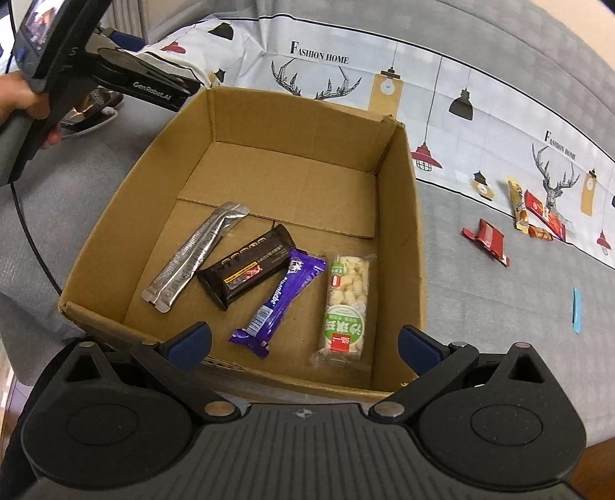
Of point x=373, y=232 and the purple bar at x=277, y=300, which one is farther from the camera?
point x=373, y=232

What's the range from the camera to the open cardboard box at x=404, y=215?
around 11 inches

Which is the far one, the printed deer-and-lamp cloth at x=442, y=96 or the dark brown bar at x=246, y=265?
the printed deer-and-lamp cloth

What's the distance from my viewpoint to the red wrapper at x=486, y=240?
around 16 inches

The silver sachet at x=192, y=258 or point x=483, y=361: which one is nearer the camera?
point x=483, y=361

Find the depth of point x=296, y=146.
around 16 inches

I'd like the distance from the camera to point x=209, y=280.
around 11 inches

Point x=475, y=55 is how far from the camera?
around 16 inches

